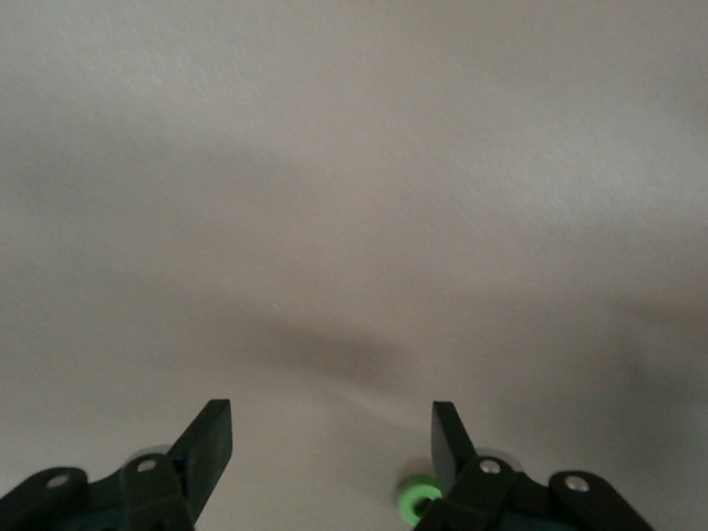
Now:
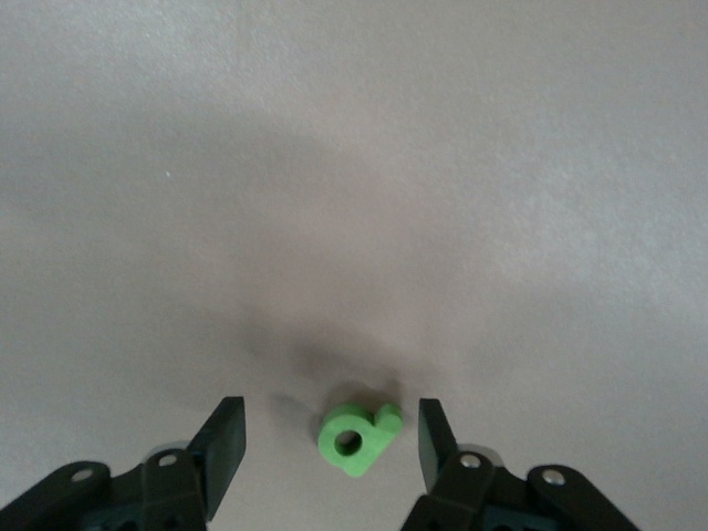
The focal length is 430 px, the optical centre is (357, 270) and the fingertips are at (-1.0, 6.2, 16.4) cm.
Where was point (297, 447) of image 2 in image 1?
[379, 511]
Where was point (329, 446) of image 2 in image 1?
[407, 509]
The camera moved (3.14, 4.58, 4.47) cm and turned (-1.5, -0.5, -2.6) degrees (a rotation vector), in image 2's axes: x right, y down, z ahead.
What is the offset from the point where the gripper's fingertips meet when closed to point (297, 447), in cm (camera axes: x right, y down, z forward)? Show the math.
Same point in image 1: (379, 511)
Lens distortion: small
Corrected for the turn = (379, 511) rotated by (1.5, 0.5, 2.6) degrees = (372, 497)
Parallax in x = 372 - 297 = 75 px
Pixels from centre = 372 - 357 = 15 px
Depth = (focal length × move right - pixels from centre × move ahead) / parallax = (430 × 3.14 - 15 × 4.47) / 75 = (1350.2 - 67.05) / 75 = 1283.15 / 75 = 17.1 cm
Right of the camera = (x - centre x) × depth / focal length = (297 - 357) × 17.1 / 430 = -2.4 cm
Down from the camera = (y - centre y) × depth / focal length = (447 - 270) × 17.1 / 430 = 7.0 cm
From the fingertips = (right, down, depth) - fingertips = (-2.4, 7.0, 17.1) - (-1.0, 6.2, 16.4) = (-1.4, 0.8, 0.7) cm
Between the fingers? maybe
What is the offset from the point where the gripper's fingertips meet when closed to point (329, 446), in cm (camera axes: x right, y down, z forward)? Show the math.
Same point in image 1: (407, 509)
Lens distortion: small
Corrected for the turn = (407, 509) rotated by (1.5, 0.5, 2.6) degrees = (400, 497)
Parallax in x = 400 - 329 = 71 px
Pixels from centre = 400 - 357 = 43 px
Depth = (focal length × move right - pixels from centre × move ahead) / parallax = (430 × 3.14 - 43 × 4.47) / 71 = (1350.2 - 192.21) / 71 = 1157.99 / 71 = 16.3 cm
Right of the camera = (x - centre x) × depth / focal length = (329 - 357) × 16.3 / 430 = -1.1 cm
Down from the camera = (y - centre y) × depth / focal length = (446 - 270) × 16.3 / 430 = 6.7 cm
From the fingertips = (right, down, depth) - fingertips = (-1.1, 6.7, 16.3) - (-1.0, 6.2, 16.4) = (-0.1, 0.5, -0.1) cm
Between the fingers? yes
